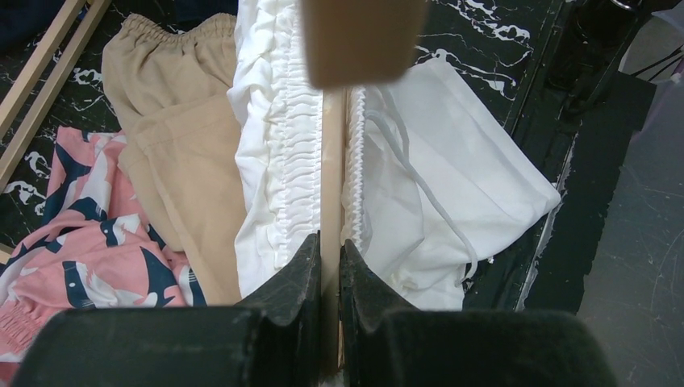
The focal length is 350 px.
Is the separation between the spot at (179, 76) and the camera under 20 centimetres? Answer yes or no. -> no
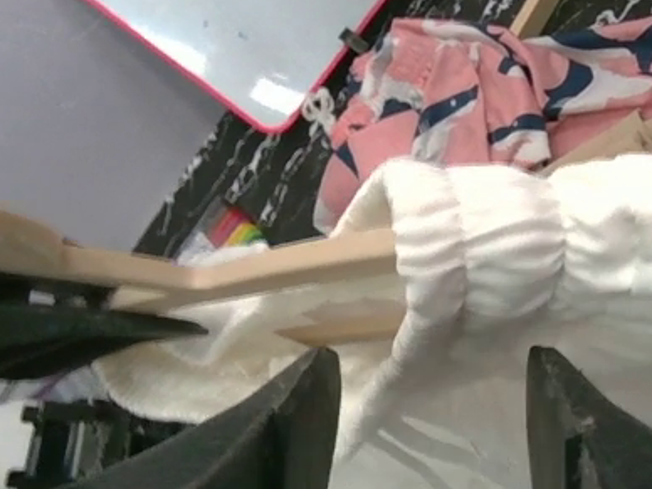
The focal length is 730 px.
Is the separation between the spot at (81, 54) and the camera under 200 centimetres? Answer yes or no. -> yes
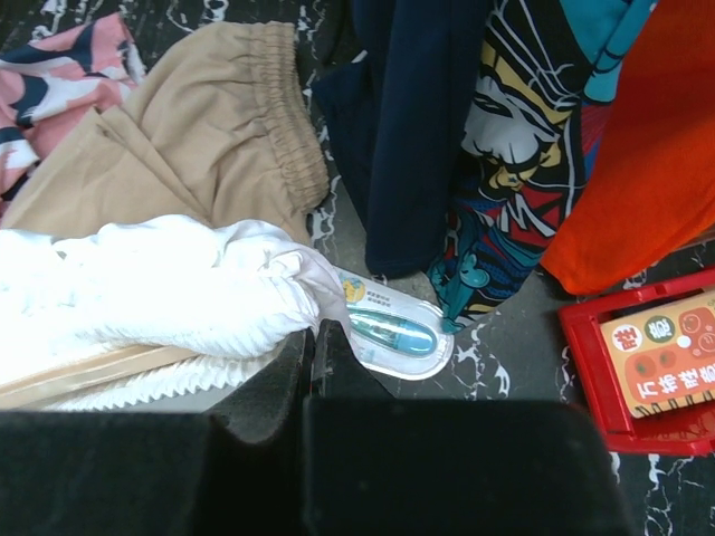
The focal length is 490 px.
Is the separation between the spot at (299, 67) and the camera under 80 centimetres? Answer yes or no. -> yes
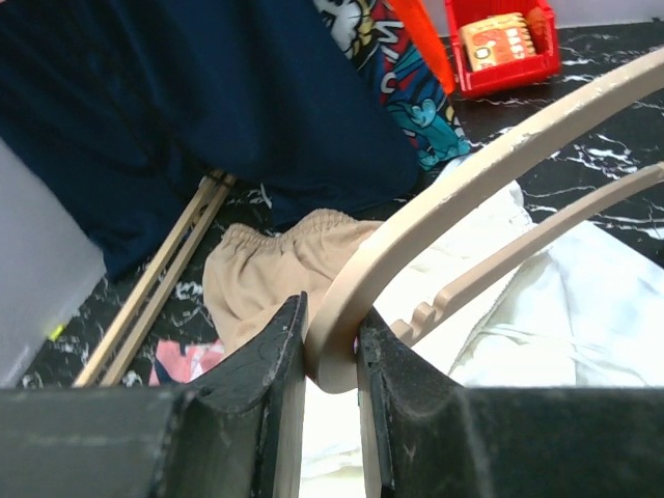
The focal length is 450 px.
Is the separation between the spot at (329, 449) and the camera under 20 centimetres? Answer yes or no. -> no
